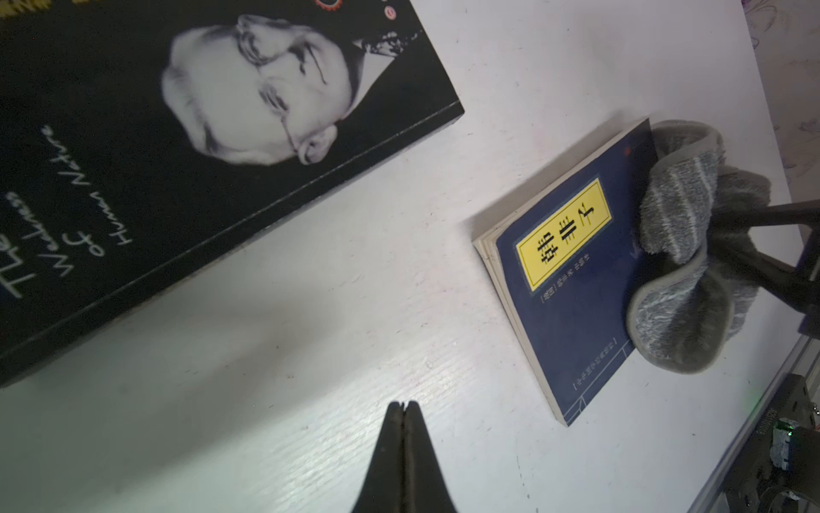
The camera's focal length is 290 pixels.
Input: If you flipped this picture across its vertical axis, on which side of the blue book at <568, 264> would the glossy black softcover book at <186, 116> be: left or right?
A) right
B) left
Output: A)
Input: An arrow drawn on the photo from the blue book at <568, 264> to the glossy black softcover book at <186, 116> points which way horizontally, right or left?
A) left
B) right
Output: A)
Input: Which half of the picture would contain the grey cloth at <687, 311>, right or left, after a flip that keeps the left and right edges where they are?
A) right
B) left
Output: A)
Input: Scanning the photo bottom row first and moving up, which gets encountered later, the blue book at <568, 264> or the glossy black softcover book at <186, 116>?
A) the blue book
B) the glossy black softcover book
Output: B)
